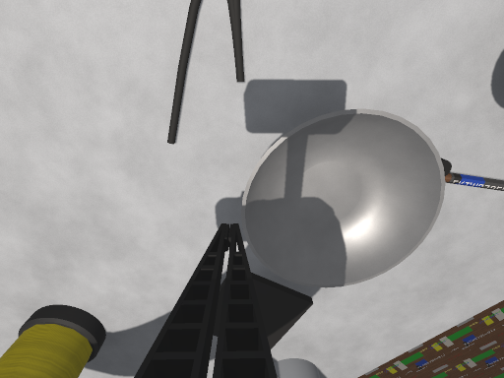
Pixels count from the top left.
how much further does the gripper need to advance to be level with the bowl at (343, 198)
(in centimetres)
7.2cm
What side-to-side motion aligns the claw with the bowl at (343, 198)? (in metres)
right: 0.101m
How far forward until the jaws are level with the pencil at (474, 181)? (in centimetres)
6.9cm
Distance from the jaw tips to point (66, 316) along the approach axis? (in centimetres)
6.0cm
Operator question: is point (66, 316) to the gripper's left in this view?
yes
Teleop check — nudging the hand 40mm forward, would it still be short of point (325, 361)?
yes
